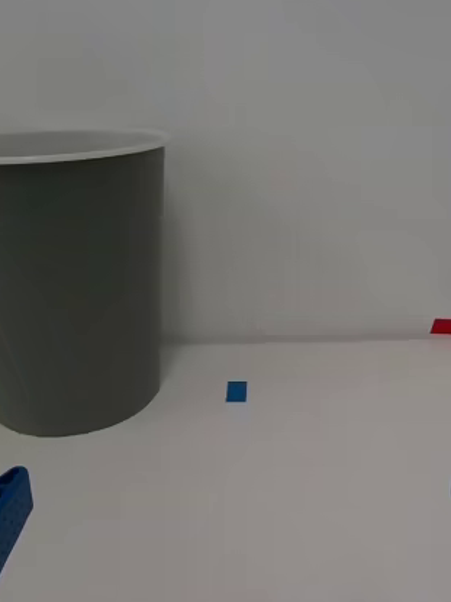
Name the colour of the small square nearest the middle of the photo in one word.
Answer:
Blue
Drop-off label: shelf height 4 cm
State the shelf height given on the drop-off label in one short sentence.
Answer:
The shelf height is 4 cm.
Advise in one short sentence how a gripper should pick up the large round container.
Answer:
Grip it by the rim with one finger inside and one outside, then lift it slowly.
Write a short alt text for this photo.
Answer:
Round container on a white surface
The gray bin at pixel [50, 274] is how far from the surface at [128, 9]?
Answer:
around 26.4 cm
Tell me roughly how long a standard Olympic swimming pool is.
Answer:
50 metres
